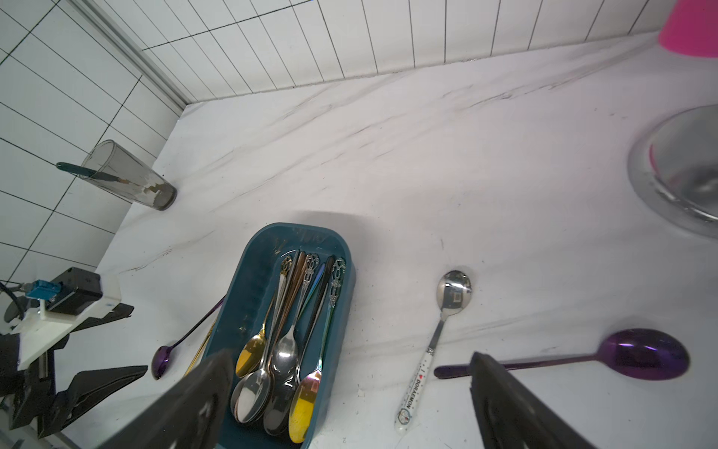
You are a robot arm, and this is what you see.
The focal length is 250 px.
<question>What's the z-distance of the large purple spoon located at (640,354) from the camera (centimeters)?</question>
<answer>22.0 cm</answer>
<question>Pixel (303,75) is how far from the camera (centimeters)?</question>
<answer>58.2 cm</answer>
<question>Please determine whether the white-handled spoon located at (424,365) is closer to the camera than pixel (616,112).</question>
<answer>yes</answer>
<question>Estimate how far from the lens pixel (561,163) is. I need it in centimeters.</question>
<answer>32.5 cm</answer>
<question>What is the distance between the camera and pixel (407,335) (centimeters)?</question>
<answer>30.5 cm</answer>
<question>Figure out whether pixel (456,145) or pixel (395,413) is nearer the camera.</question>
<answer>pixel (395,413)</answer>
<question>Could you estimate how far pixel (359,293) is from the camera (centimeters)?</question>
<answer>34.4 cm</answer>
